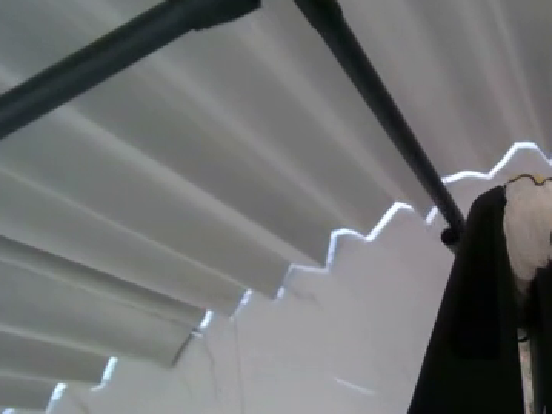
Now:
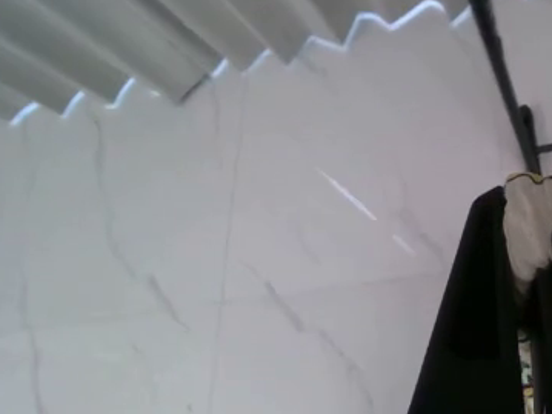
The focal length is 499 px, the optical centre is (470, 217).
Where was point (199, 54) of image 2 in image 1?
[183, 314]
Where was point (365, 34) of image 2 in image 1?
[344, 249]
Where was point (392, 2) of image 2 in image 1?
[362, 215]
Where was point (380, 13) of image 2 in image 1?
[353, 227]
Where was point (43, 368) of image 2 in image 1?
out of view
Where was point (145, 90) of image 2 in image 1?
[132, 364]
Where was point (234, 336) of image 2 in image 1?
out of view
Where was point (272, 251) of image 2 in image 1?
out of view
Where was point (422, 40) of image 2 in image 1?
[400, 242]
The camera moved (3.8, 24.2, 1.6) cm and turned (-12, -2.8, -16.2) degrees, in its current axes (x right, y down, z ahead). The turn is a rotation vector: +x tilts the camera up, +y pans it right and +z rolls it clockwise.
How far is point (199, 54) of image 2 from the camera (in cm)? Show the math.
Match in image 1: (183, 314)
Lens distortion: too large to triangulate
Depth by eye ~ 152.9 cm
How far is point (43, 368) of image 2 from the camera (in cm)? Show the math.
Match in image 1: out of view, so can't triangulate
Depth by eye ~ 137.2 cm
